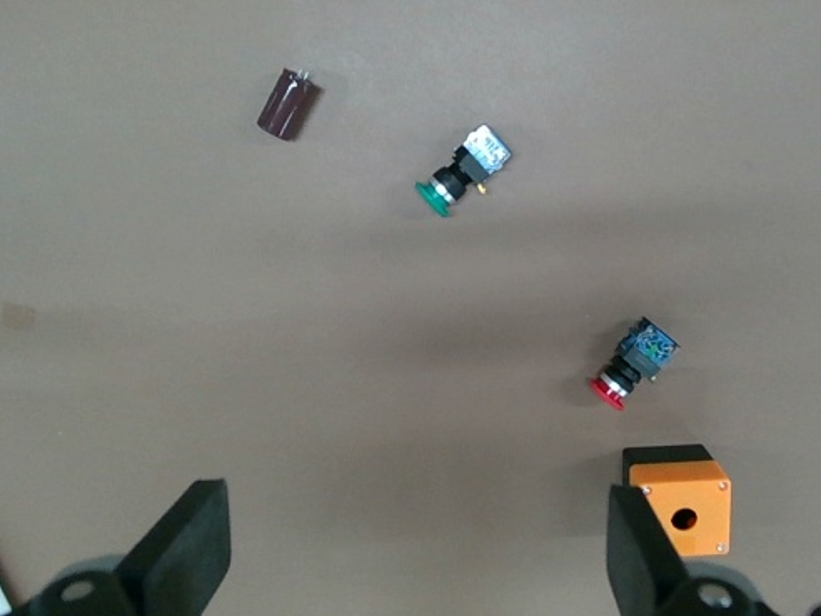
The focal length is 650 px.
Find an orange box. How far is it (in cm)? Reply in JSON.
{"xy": [685, 503], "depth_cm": 53.8}
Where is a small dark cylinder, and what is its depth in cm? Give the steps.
Pixel: (286, 104)
Edges: (273, 136), (304, 73)
Span in the image = sqrt((304 - 273)^2 + (136 - 73)^2) = 70 px
Physical span: about 5.6 cm
Distance = focal length * physical span / span in the image = 650 * 5.6 / 70 = 52.0 cm
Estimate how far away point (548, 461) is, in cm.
60.0
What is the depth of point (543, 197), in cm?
54.9
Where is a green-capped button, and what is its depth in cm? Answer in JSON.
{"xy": [464, 169], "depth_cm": 52.2}
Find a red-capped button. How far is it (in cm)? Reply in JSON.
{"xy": [631, 363], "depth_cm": 55.2}
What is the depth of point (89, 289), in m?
0.572
